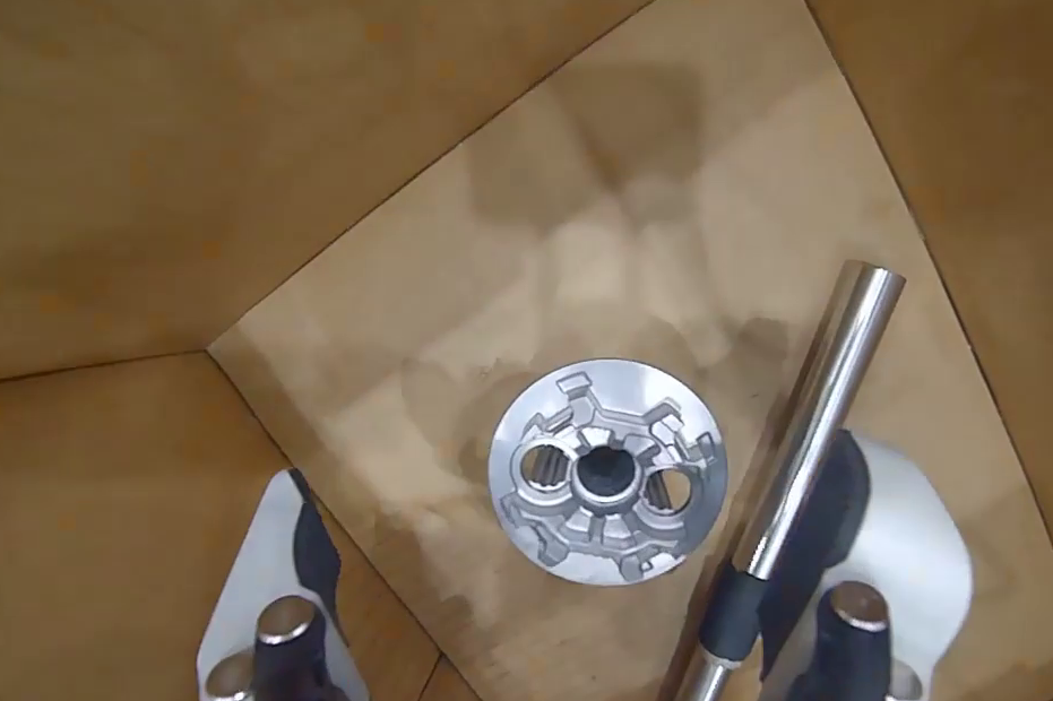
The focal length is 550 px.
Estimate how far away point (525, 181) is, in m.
0.169
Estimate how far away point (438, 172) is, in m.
0.169
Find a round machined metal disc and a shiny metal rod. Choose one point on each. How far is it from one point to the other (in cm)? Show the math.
Round machined metal disc: pixel (605, 483), depth ≈ 13.8 cm
Shiny metal rod: pixel (821, 407), depth ≈ 17.5 cm
Offset in the image plane ≈ 7.3 cm
Depth offset = 17.5 - 13.8 = 3.7 cm
Total distance = sqrt(offset in the image plane^2 + depth offset^2) = sqrt(7.3^2 + 3.7^2) = 8.2 cm
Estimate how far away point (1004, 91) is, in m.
0.104
